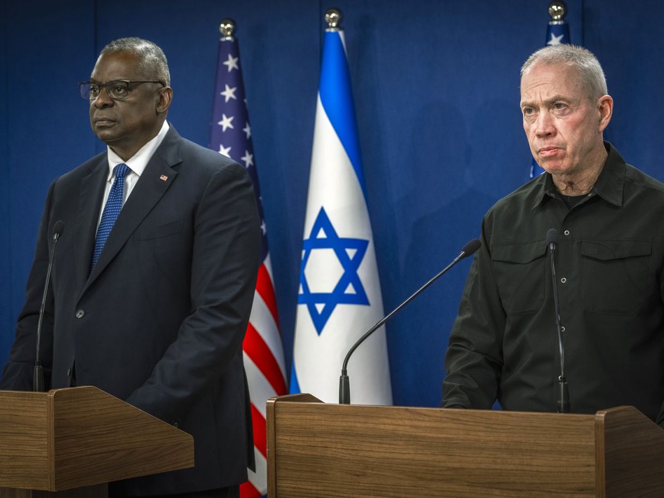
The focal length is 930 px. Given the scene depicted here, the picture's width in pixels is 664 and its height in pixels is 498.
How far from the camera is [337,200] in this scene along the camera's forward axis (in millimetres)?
4008

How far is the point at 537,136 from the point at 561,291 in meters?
0.41

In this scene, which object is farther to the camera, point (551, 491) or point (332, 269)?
point (332, 269)

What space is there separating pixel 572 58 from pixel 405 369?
7.23ft

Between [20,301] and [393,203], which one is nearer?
[393,203]

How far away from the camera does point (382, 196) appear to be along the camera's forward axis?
14.3 feet

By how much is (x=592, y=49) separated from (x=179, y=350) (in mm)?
2404

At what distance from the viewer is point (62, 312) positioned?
9.04 ft

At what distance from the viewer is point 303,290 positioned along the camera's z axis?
4033mm

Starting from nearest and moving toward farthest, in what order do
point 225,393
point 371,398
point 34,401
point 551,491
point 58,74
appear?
1. point 551,491
2. point 34,401
3. point 225,393
4. point 371,398
5. point 58,74

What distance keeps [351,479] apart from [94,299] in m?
1.17

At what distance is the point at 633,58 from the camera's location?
13.0 ft

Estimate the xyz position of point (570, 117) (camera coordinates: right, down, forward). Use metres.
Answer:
(0.62, -0.34, 2.40)

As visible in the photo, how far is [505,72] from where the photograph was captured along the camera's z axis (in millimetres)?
4156

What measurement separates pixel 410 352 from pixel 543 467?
2.70 meters

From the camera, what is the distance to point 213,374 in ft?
8.55

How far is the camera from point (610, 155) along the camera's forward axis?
2459mm

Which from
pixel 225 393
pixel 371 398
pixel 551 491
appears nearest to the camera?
pixel 551 491

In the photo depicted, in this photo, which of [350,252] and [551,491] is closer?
[551,491]

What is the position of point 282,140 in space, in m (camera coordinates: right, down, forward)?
(-0.24, -0.54, 4.57)

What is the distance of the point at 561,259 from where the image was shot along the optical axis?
2.40 meters

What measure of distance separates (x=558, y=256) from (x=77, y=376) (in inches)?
54.7

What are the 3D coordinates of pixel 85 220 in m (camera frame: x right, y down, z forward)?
(-0.75, -0.09, 2.83)
